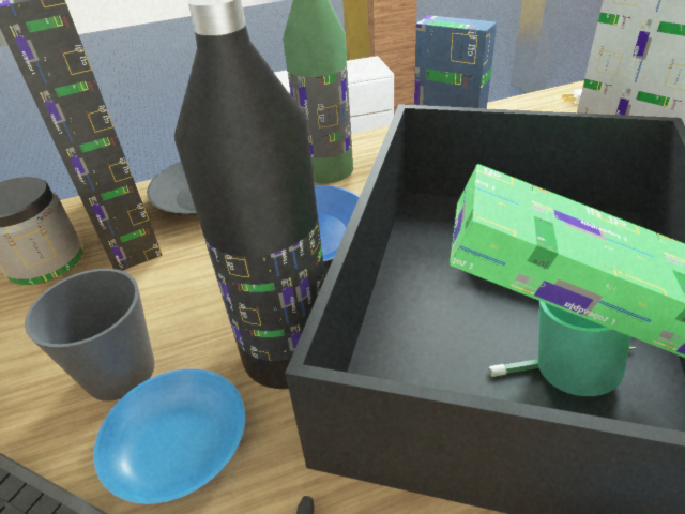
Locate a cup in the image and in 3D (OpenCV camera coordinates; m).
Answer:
(88,316), at (-0.235, 0.055, 0.480)

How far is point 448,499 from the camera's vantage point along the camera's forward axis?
377mm

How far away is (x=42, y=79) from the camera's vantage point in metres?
0.461

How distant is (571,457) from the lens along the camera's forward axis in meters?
0.306

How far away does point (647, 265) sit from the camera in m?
0.347

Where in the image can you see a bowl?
(169, 436)

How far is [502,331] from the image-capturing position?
0.492 meters

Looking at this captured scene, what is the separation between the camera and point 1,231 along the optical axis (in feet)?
1.776

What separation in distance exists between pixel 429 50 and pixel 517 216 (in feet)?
1.338

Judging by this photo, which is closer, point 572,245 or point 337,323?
point 572,245

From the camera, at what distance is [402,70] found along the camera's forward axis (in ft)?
7.111

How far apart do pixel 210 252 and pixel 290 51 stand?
13.15 inches

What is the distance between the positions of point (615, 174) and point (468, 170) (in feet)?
0.541

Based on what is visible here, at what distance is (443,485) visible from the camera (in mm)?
366

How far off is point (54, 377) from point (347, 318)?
0.287m

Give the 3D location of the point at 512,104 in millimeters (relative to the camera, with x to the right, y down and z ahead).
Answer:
(284, -255, 868)

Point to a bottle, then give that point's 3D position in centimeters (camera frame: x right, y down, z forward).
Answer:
(250, 190), at (-5.8, -4.2, 32.8)

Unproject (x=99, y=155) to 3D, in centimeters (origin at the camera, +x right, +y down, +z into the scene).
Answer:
(-24.4, -10.2, 52.1)

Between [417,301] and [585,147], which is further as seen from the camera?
[585,147]

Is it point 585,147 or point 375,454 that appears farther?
point 585,147

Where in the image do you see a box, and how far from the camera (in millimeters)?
(453, 61), 667 millimeters
